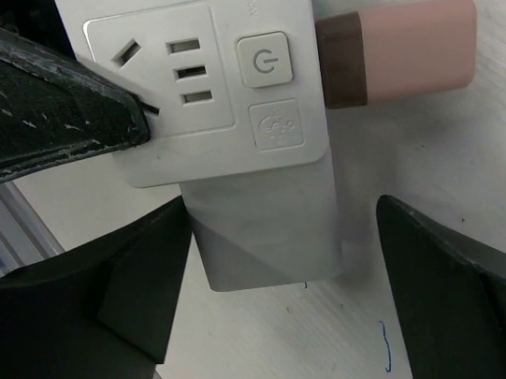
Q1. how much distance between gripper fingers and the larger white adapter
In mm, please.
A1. 82 mm

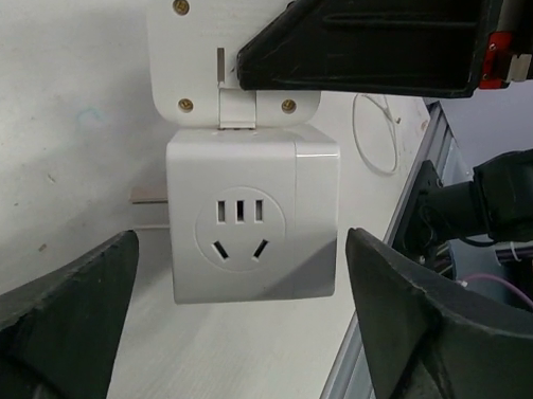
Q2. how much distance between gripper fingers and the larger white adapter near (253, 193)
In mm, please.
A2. 22 mm

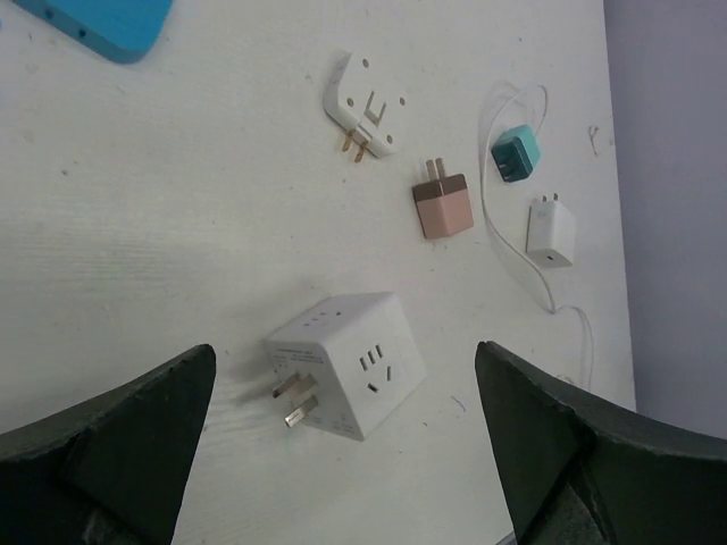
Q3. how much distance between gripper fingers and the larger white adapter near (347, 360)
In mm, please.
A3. 74 mm

